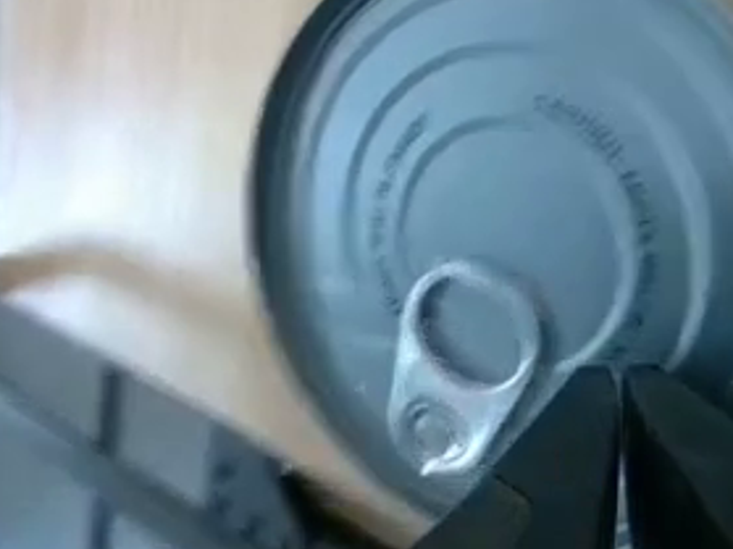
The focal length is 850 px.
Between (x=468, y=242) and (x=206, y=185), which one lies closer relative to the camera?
(x=468, y=242)

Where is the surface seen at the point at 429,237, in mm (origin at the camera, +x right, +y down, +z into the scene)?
(9, -5, 118)

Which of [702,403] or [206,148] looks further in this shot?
[206,148]

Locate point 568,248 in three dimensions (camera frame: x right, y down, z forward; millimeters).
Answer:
(26, -3, 108)

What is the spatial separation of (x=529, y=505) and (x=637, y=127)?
5.4 cm

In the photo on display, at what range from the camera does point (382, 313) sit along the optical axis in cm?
12.4

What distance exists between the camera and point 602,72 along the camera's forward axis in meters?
0.102

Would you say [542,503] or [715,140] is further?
[715,140]

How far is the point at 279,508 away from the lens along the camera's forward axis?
388mm

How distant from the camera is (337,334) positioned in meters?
0.129

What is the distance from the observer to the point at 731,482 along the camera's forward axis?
68 mm

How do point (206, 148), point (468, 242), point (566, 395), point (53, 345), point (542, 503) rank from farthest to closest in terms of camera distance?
point (53, 345)
point (206, 148)
point (468, 242)
point (566, 395)
point (542, 503)

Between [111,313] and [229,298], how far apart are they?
1.57 inches

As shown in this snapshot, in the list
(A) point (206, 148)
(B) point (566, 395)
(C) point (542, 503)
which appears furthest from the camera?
(A) point (206, 148)

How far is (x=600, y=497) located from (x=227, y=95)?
0.428 ft

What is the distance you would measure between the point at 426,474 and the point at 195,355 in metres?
0.092

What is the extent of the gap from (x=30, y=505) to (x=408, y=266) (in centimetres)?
229.7

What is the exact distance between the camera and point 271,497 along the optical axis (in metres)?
0.389

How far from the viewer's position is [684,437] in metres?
0.078

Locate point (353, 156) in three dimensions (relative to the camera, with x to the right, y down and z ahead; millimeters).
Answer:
(-1, -17, 123)

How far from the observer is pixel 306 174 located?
0.128 meters

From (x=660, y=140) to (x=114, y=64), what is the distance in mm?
134

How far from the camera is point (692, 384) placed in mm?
103
